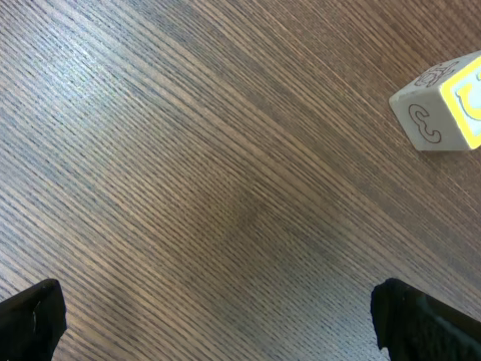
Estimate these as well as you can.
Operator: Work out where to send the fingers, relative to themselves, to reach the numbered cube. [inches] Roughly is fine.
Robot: 4 right; 2 up; 2 forward
